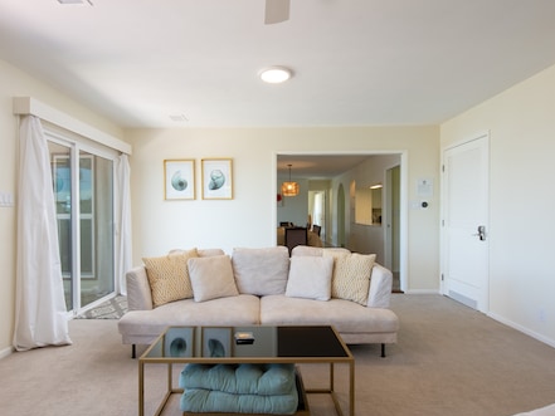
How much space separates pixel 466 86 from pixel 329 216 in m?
10.0

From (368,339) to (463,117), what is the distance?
11.5ft

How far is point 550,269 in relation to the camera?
10.9 ft

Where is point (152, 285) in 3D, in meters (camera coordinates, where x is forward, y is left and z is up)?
(3.06, 1.14, -0.72)

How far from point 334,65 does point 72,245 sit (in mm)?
3514

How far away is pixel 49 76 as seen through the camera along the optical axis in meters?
3.37

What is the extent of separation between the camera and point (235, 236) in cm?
538

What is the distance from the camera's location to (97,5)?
2.26 m

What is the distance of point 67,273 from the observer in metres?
3.92

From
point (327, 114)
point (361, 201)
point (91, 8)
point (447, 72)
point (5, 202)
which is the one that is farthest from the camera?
point (361, 201)

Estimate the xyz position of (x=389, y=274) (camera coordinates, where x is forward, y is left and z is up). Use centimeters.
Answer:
(308, -99, -60)

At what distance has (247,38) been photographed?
272cm

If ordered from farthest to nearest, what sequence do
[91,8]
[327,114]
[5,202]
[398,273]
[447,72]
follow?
[398,273] → [327,114] → [447,72] → [5,202] → [91,8]

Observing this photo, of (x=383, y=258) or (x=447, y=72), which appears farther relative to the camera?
(x=383, y=258)

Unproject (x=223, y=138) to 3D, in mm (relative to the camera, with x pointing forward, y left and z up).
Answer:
(5396, 854, 1067)

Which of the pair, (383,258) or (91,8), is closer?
(91,8)

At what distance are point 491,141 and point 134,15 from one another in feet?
13.1

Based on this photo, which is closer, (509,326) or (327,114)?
(509,326)

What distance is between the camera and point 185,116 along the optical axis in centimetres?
475

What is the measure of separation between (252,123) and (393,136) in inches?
85.4

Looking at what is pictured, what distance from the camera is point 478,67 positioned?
11.0ft

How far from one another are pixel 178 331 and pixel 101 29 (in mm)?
2253

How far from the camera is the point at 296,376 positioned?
211 centimetres
